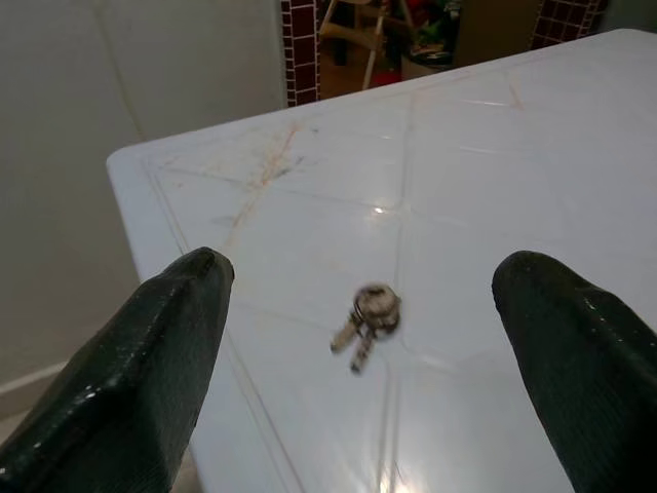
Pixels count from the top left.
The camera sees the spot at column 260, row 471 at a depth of 160mm.
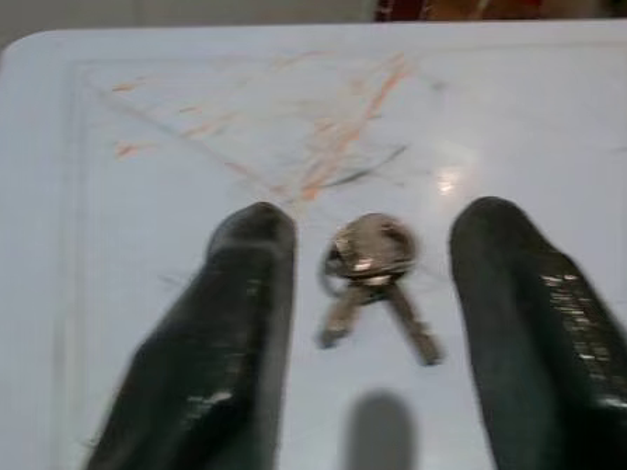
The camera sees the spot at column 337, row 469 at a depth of 130mm.
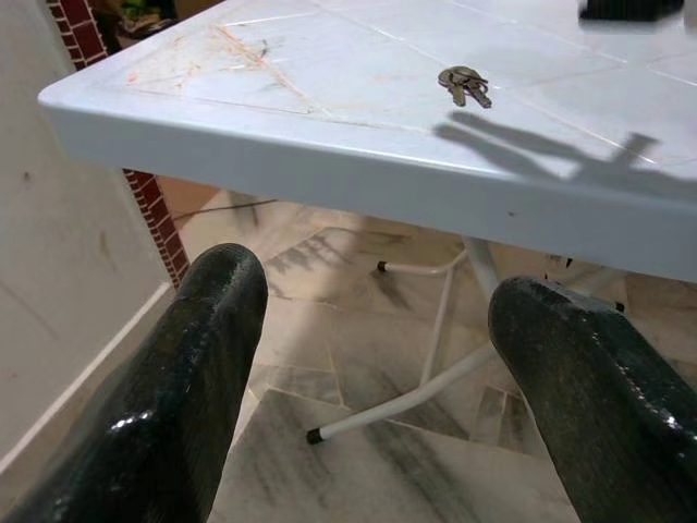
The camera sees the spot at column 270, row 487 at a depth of 809mm.
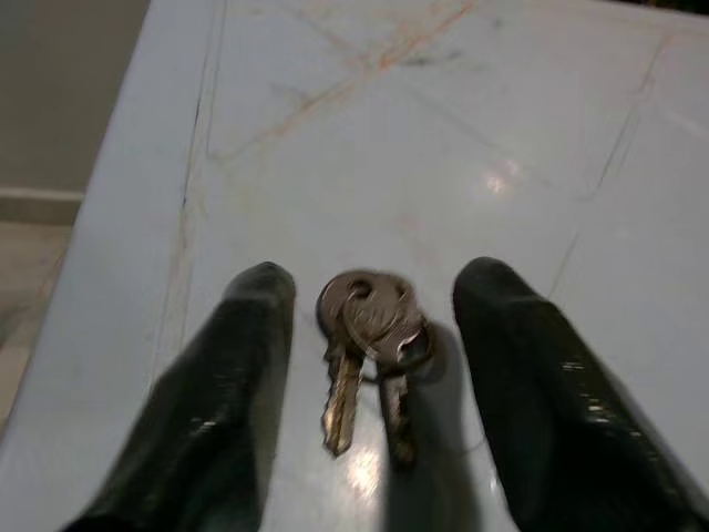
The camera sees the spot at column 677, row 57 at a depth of 264mm.
